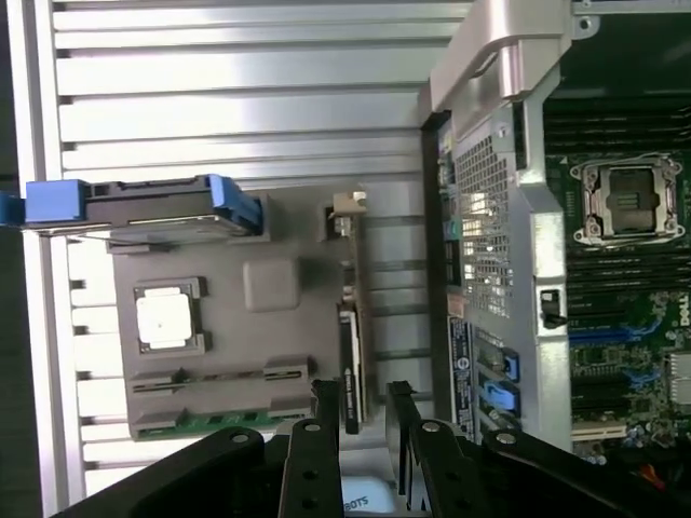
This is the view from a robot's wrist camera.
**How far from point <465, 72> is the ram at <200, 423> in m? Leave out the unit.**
0.330

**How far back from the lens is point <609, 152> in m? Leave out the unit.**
0.367

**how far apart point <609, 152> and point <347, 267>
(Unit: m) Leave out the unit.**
0.257

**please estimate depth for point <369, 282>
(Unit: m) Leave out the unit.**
0.379

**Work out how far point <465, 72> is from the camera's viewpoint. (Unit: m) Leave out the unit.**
0.255

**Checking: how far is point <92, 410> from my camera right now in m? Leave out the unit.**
0.369

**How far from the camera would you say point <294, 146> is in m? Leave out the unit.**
0.376

